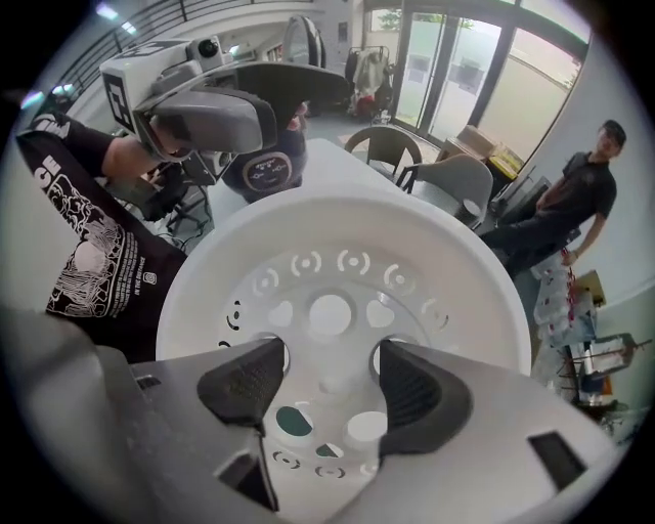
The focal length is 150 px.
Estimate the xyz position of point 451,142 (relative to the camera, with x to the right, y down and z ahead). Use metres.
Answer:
(1.658, -1.707, 1.473)

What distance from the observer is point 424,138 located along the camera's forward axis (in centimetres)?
247.1

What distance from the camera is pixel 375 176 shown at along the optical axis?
540 mm

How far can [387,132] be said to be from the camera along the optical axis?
94.8 centimetres

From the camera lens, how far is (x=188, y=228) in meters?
1.685

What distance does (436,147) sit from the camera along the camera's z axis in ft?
7.756

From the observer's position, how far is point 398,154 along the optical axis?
1048 millimetres

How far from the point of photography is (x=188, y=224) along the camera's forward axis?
171.1 centimetres

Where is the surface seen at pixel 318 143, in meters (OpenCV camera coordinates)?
(-0.058, -0.590, 0.632)

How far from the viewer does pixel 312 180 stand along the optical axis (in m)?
0.530

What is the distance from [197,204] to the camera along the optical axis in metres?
1.783
